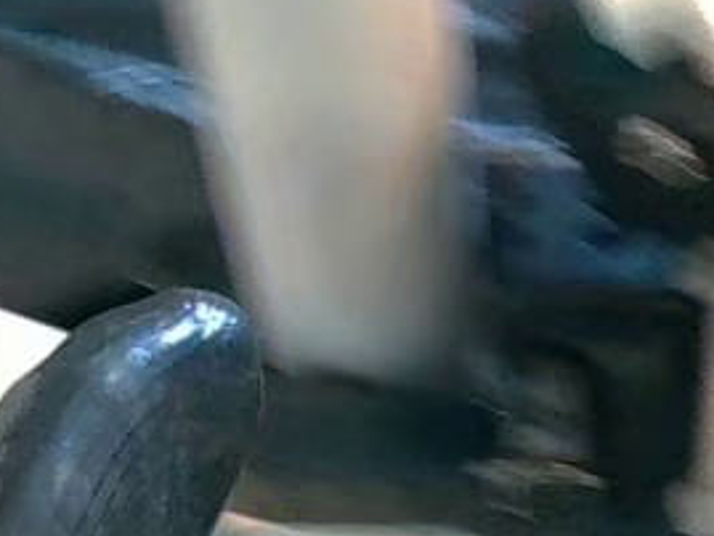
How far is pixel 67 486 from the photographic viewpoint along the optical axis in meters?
0.069

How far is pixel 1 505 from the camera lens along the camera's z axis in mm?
67

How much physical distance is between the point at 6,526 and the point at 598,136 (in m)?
0.108

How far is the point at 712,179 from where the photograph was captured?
0.485 ft

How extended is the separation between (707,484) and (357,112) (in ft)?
0.279

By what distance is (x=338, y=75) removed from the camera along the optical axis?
162mm

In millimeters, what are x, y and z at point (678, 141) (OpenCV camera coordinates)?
(44, -17, 145)

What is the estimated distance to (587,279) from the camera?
17.3 centimetres

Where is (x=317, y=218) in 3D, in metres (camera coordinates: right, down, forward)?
(-0.006, -0.008, 0.177)

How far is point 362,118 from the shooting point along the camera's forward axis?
0.167 meters

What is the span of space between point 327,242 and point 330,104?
0.98 inches

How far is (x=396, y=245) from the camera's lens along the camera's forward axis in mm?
179

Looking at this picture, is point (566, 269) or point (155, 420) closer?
point (155, 420)

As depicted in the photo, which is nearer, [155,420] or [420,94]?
[155,420]

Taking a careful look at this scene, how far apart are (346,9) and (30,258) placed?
0.279 metres

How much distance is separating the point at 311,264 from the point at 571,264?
0.043 meters

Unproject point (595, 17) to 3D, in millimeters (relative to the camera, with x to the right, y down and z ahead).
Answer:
(32, -34, 143)

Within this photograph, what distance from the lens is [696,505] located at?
181mm

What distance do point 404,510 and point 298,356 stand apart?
0.108 ft

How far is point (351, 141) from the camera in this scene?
169 mm
